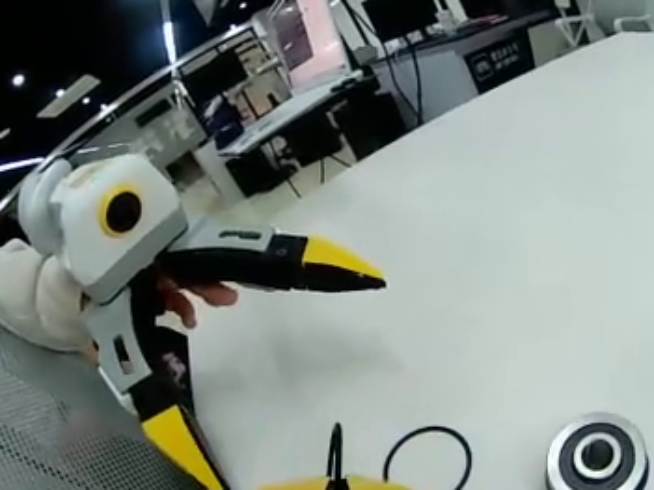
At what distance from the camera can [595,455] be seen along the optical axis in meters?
0.10

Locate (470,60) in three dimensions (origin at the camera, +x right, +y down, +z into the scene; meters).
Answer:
(0.757, -1.008, 1.858)

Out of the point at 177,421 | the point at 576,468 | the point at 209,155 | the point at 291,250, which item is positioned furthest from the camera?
the point at 209,155

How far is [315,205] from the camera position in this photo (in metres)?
0.53

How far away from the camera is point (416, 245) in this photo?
32.8cm

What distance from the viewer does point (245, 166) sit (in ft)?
12.84

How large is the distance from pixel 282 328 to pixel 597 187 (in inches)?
11.42

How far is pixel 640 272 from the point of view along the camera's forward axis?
0.18 metres

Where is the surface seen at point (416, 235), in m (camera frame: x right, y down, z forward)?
(0.079, -0.009, 0.342)

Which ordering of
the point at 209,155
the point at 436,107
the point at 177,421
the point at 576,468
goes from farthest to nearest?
the point at 209,155, the point at 436,107, the point at 177,421, the point at 576,468

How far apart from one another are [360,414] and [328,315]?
0.346 ft

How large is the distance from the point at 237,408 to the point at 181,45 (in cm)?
556.7

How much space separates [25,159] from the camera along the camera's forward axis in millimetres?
4296

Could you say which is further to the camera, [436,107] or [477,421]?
[436,107]

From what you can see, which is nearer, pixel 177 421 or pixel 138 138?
pixel 177 421

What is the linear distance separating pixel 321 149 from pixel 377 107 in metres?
1.20

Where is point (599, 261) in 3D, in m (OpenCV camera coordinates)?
(0.171, 0.006, 0.206)

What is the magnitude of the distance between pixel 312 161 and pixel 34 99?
356.4 cm

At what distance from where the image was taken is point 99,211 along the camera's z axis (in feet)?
0.58

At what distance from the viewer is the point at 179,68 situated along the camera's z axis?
15.660 ft

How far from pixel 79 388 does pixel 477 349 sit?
0.918 ft

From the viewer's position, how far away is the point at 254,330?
33.7cm

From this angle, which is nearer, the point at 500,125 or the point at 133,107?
the point at 500,125
